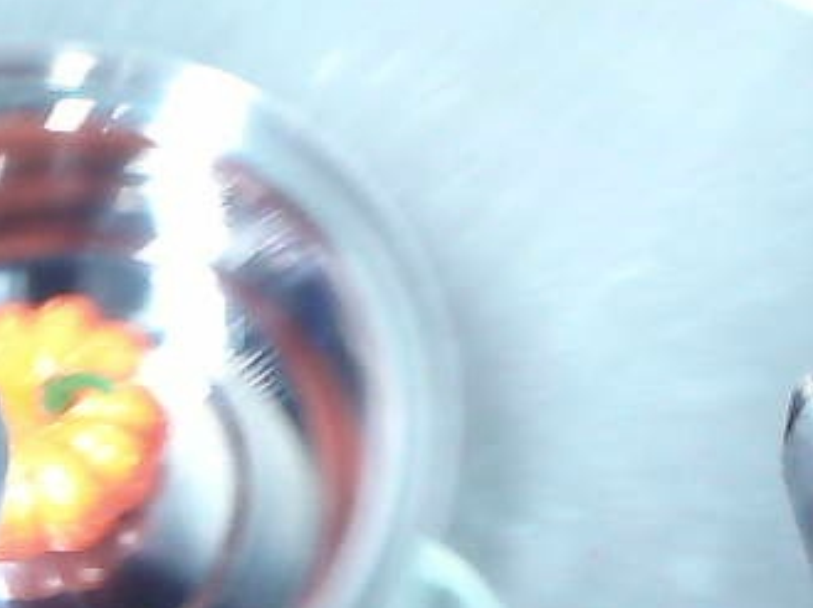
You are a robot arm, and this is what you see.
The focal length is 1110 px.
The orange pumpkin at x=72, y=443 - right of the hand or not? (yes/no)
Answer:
no
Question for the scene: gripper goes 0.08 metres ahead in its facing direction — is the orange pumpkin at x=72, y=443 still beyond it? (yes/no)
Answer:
yes
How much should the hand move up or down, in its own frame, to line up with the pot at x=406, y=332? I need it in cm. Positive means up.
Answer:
-8.6
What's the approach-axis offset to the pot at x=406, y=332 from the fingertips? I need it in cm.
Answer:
18.5
